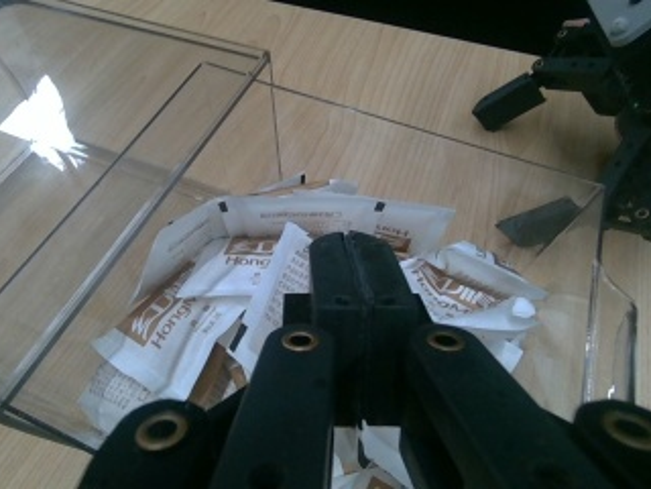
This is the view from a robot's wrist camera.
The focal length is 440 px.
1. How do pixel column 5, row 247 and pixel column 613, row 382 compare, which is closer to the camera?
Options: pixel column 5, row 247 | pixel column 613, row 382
pixel column 613, row 382
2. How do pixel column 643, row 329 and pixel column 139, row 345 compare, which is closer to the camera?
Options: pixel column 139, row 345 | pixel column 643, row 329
pixel column 139, row 345
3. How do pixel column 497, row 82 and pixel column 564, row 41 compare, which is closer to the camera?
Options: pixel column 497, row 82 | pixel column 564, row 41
pixel column 564, row 41
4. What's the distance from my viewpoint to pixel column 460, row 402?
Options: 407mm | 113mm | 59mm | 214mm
59mm
